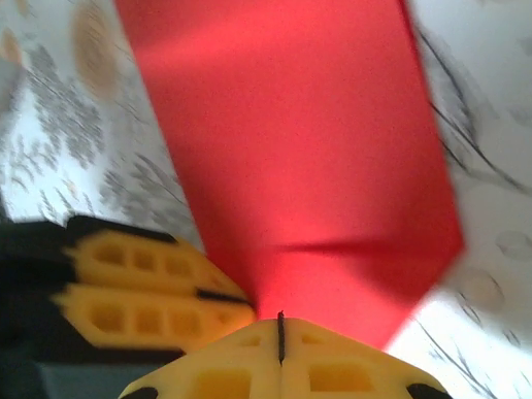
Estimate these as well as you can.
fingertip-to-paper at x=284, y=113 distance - 5.9 centimetres.
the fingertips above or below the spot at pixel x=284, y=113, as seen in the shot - Below.
